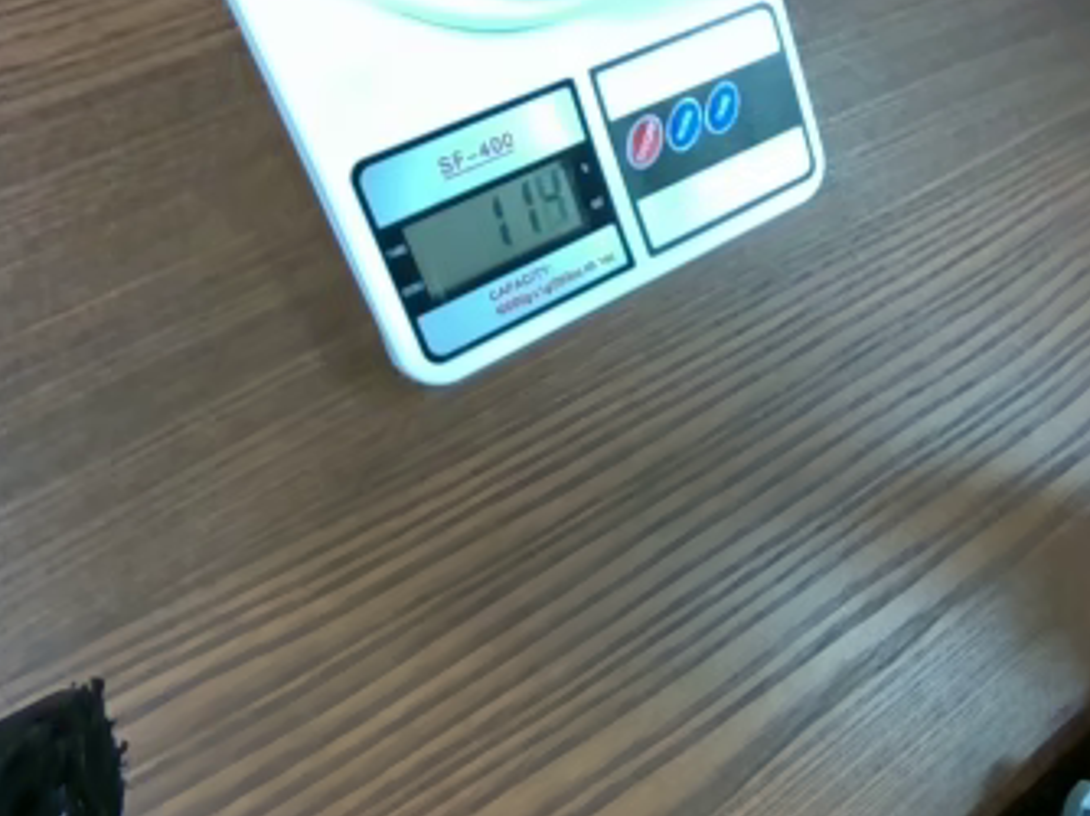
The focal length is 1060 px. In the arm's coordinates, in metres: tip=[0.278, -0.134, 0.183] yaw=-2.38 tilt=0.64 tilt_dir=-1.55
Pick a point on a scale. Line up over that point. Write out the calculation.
Scale: pixel (556, 132)
Spot straight below the gripper: (284, 511)
Error right in the image ≈ 0.067 m
Error up in the image ≈ 0.101 m
Image right, in the arm's axes = (cos(yaw), sin(yaw)) = (cos(-2.38), sin(-2.38)) = (-0.724, -0.690)
Image up, in the arm's axes = (-sin(yaw), cos(yaw)) = (0.690, -0.724)
Move = error right × image right + error up × image up = 0.067 × (-0.724, -0.690) + 0.101 × (0.690, -0.724) = (0.021, -0.119) m
Goal = tip + move = (0.278, -0.134) + (0.021, -0.119) = (0.299, -0.253) m
Distance to move = √(0.021² + (-0.119)²) = 0.121 m
Already lined up (within 0.02 m)? 0.121 ≥ 0.02, so no
